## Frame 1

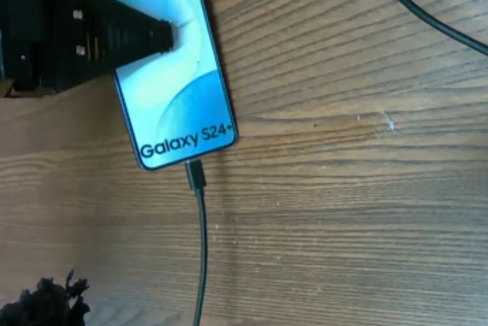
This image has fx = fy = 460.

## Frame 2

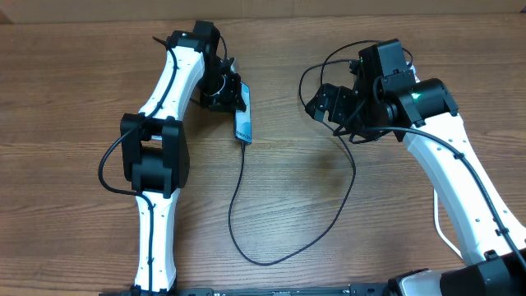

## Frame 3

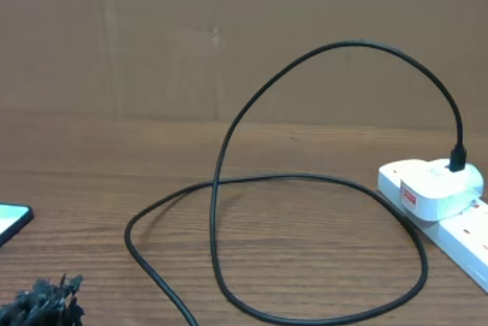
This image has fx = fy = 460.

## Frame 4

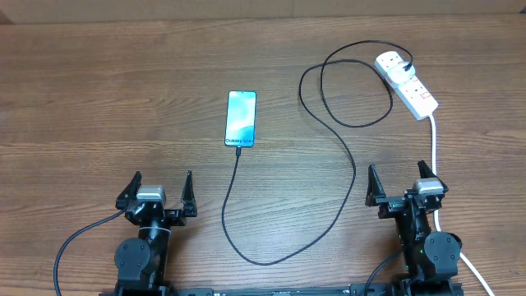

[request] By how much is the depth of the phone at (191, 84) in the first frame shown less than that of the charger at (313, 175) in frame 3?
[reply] 0.178m
